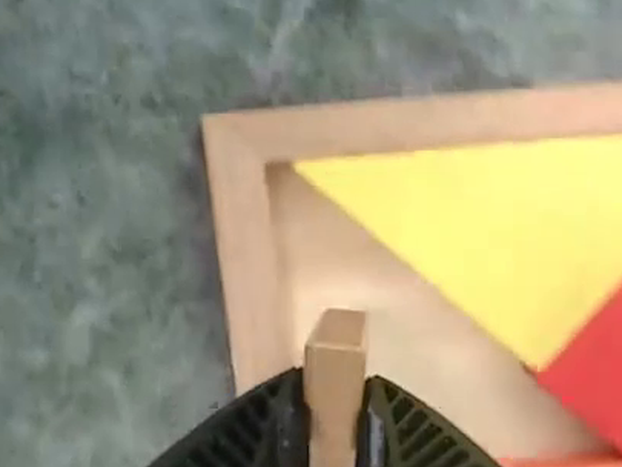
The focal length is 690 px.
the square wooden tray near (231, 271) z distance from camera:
13.3 cm
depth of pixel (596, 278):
13.8 cm
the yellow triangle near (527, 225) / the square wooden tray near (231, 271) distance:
5.9 cm
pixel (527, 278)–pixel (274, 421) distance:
6.0 cm
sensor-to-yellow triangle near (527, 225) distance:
13.6 cm
